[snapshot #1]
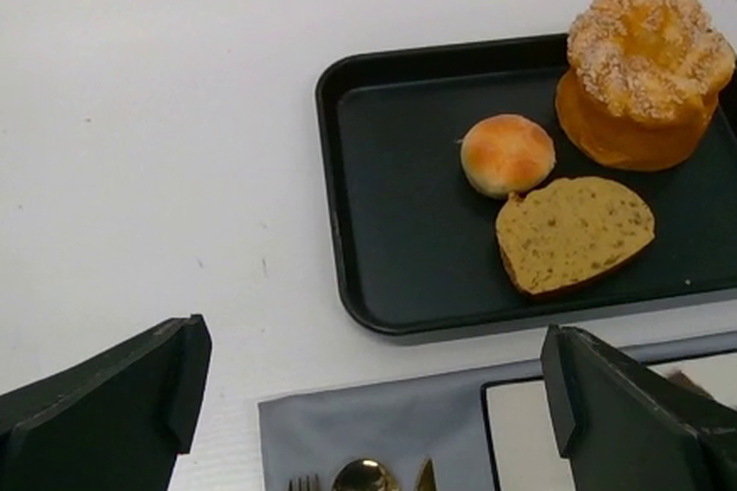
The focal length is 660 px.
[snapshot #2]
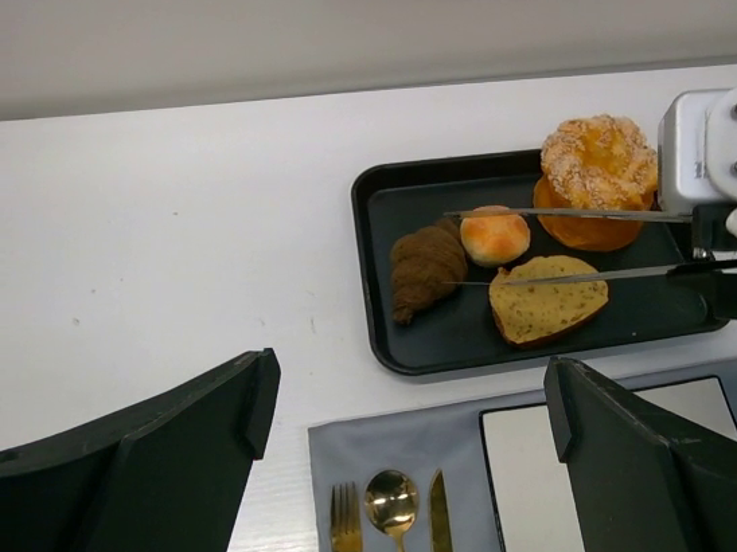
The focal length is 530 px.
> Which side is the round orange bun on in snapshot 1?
Right.
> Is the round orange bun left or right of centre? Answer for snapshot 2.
Right.
